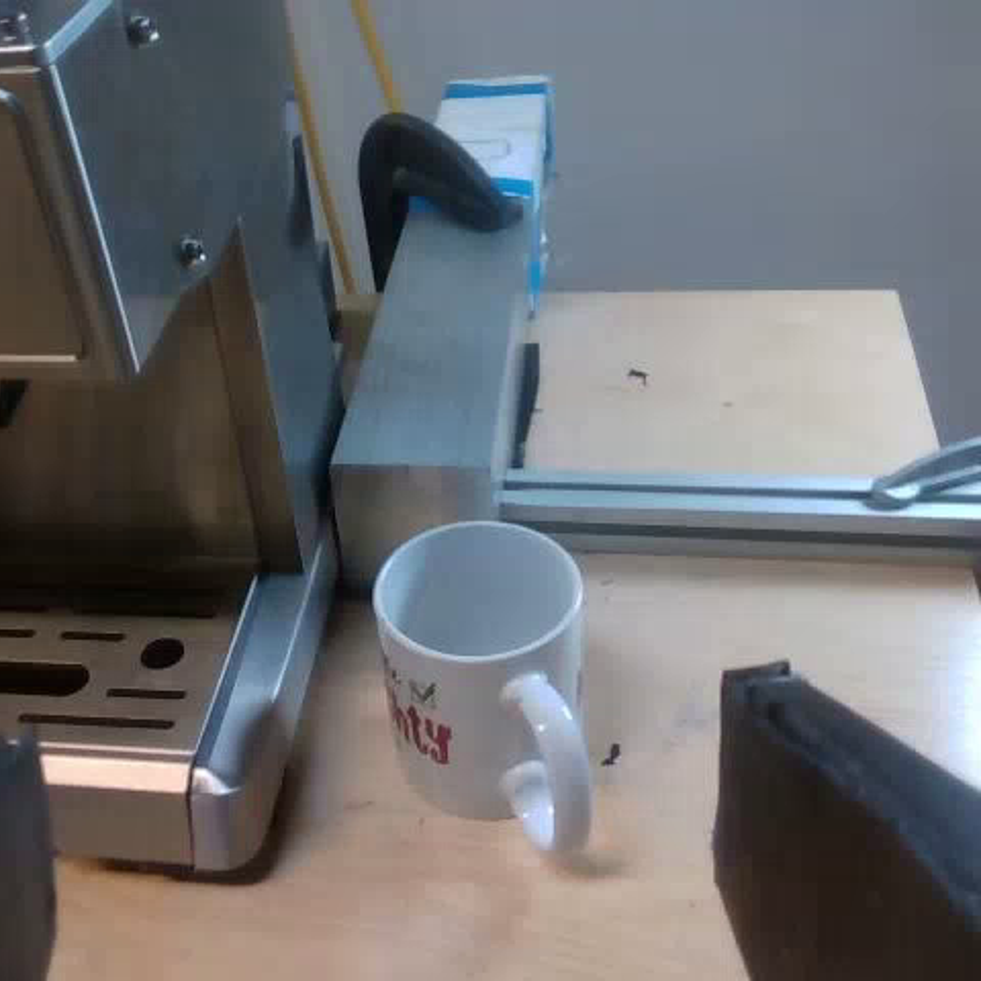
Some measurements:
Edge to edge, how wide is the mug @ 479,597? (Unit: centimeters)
In reality, the mug @ 479,597 is 7.6 cm wide.
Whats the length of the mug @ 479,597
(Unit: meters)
The actual length of the mug @ 479,597 is close to 0.121 m.
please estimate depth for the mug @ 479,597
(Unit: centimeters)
In camera coordinates, the mug @ 479,597 has a depth of 53.4 cm.
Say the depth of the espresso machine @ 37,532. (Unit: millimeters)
The espresso machine @ 37,532 has a depth from the camera of 583 mm.
